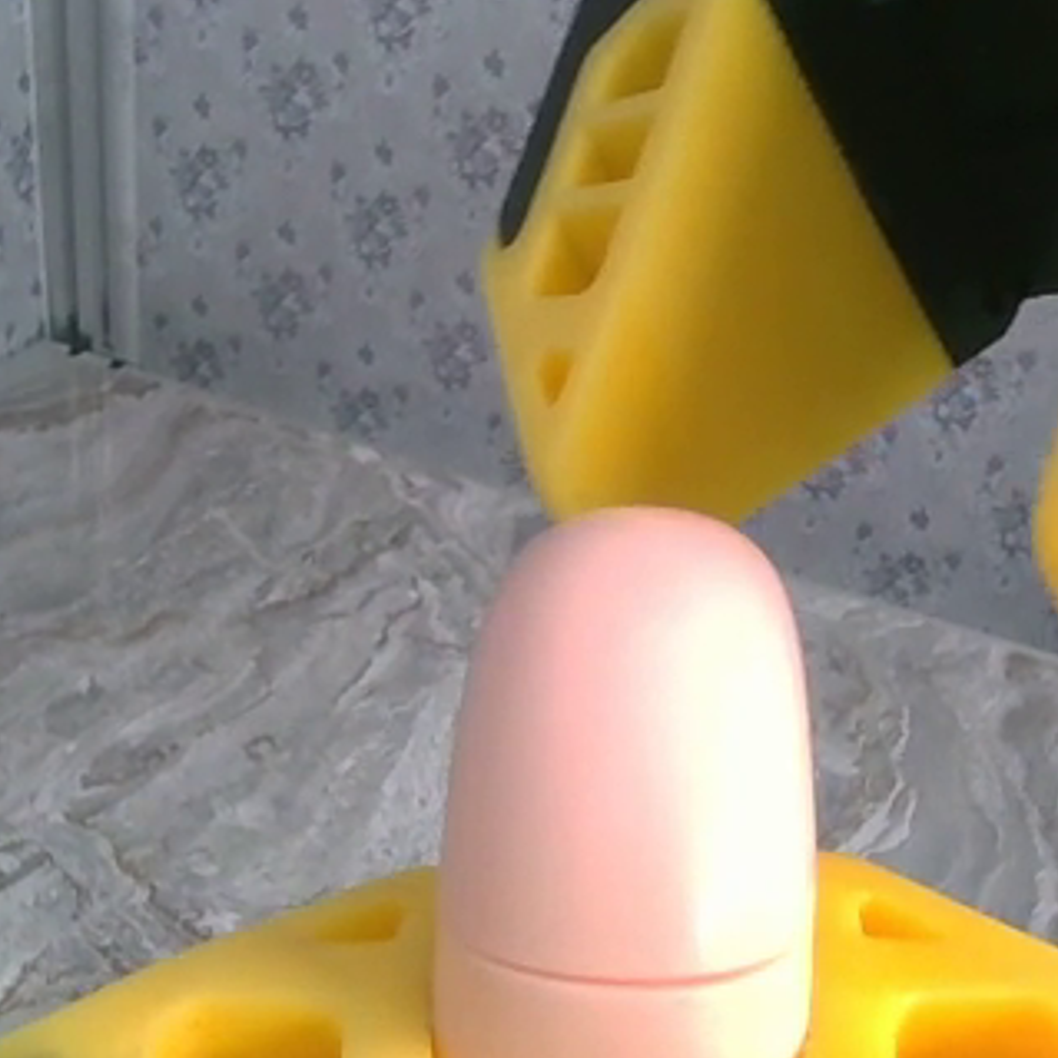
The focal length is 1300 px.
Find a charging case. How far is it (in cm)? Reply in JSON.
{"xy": [625, 820], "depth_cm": 5.8}
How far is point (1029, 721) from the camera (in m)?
0.624
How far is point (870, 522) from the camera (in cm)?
75.0
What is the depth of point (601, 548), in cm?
6.5
